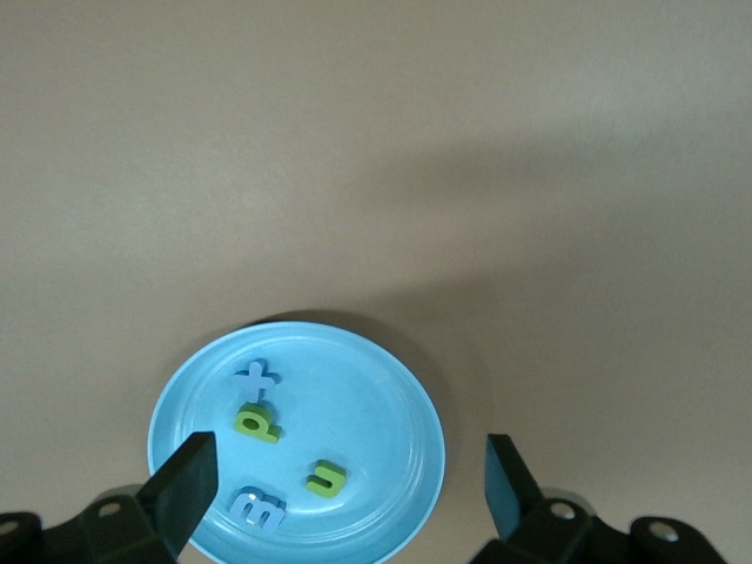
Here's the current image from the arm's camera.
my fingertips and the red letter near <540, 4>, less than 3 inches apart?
not in this picture

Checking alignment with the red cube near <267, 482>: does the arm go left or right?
can't see any red cube

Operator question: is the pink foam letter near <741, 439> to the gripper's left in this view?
no pink foam letter in this image

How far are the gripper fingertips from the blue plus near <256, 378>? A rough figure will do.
6 inches

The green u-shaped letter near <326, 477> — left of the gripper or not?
yes

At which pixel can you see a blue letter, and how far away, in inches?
<259, 509>, 13 inches

